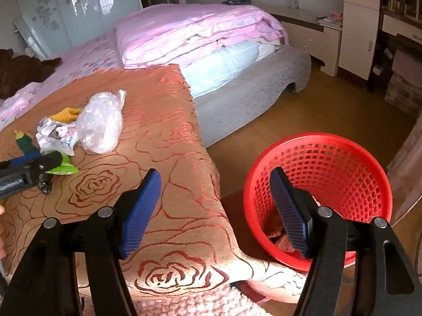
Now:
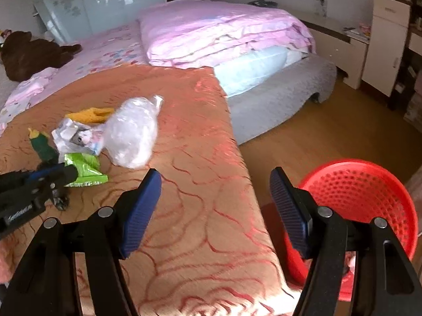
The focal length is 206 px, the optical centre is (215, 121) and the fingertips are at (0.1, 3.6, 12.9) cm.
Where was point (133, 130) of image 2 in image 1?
[99, 119]
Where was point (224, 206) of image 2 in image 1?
[178, 178]
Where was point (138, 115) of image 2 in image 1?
[103, 106]
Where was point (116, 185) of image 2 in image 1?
[89, 170]
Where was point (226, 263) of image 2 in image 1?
[179, 228]
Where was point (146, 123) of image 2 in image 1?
[110, 112]
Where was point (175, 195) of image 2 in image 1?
[136, 172]
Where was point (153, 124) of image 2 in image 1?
[117, 114]
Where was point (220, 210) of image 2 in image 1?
[174, 181]
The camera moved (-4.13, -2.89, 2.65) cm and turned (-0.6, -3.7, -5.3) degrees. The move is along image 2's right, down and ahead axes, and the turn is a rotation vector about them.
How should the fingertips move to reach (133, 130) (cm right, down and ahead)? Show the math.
Match in image 1: (99, 119)
Lens distortion: too large to triangulate
Depth by eye ~ 20.9 cm
Right of the camera ~ -8.8 cm
Down from the camera ~ 0.9 cm
Offset = (right, down, depth) - fingertips = (-8.8, 0.9, 20.9) - (0.1, 3.6, 12.9) = (-8.9, -2.7, 8.0) cm
Between the fingers? no
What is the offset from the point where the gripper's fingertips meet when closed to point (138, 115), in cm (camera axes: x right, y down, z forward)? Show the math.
Match in image 1: (103, 106)
Lens distortion: too large to triangulate
Depth by eye ~ 21.8 cm
Right of the camera ~ -8.6 cm
Down from the camera ~ -0.7 cm
Offset = (right, down, depth) - fingertips = (-8.6, -0.7, 21.8) - (0.1, 3.6, 12.9) = (-8.7, -4.3, 8.9) cm
Between the fingers? no
